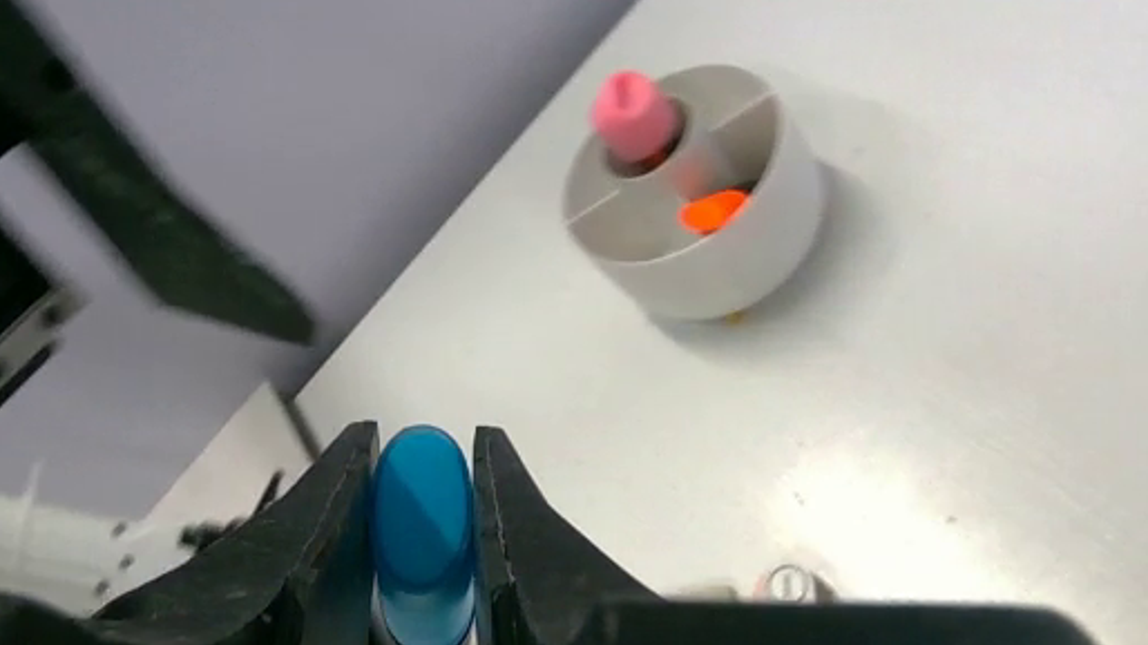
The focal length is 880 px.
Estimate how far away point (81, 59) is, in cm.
65.3
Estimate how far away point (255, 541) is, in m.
0.093
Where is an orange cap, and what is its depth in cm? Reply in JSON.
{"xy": [704, 217], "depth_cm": 49.5}
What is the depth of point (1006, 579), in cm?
40.1
